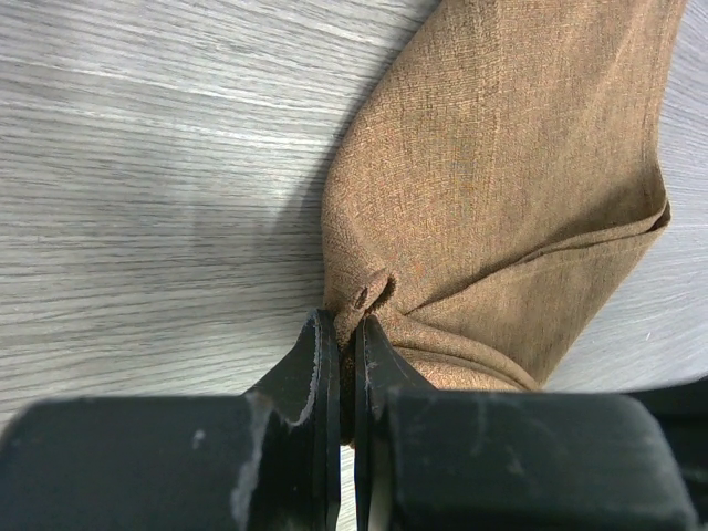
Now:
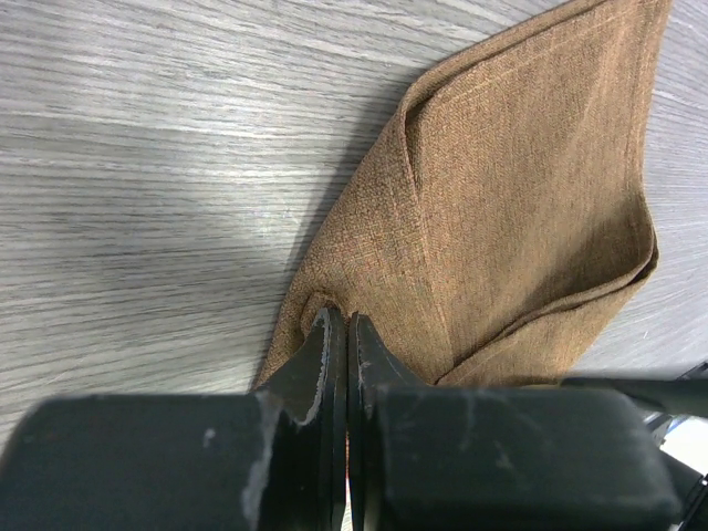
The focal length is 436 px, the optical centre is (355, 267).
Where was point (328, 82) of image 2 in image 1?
[337, 62]
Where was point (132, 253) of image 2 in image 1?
[163, 203]
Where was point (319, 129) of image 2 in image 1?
[329, 104]
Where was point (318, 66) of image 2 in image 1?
[328, 48]
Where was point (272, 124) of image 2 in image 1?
[288, 96]
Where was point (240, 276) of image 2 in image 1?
[257, 233]
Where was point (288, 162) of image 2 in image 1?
[301, 131]
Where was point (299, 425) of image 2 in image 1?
on the gripper
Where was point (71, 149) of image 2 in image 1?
[118, 105]
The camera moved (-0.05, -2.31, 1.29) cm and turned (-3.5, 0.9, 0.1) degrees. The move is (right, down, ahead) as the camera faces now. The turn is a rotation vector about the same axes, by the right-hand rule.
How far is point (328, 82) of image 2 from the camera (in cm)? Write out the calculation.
Same point in image 1: (337, 62)
Lens distortion: small
Without the rotation = (337, 62) rotated by (3.5, -0.9, -0.1) degrees = (329, 28)
Disparity in y = 28 - 82 = -54 px
Pixels from centre = 28 - 267 = -239 px
Depth = (focal length * move down - pixels from centre * move ahead) / disparity = (436 * (-2.31) - (-239) * 1.29) / (-54) = (-1007.16 - (-308.31)) / (-54) = -698.85 / (-54) = 12.9 cm
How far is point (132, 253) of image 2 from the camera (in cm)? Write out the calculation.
Same point in image 1: (163, 203)
Lens distortion: small
Without the rotation = (163, 203) rotated by (3.5, -0.9, -0.1) degrees = (152, 175)
Disparity in y = 175 - 253 = -78 px
Pixels from centre = 175 - 267 = -92 px
Depth = (focal length * move down - pixels from centre * move ahead) / disparity = (436 * (-2.31) - (-92) * 1.29) / (-78) = (-1007.16 - (-118.68)) / (-78) = -888.48 / (-78) = 11.4 cm
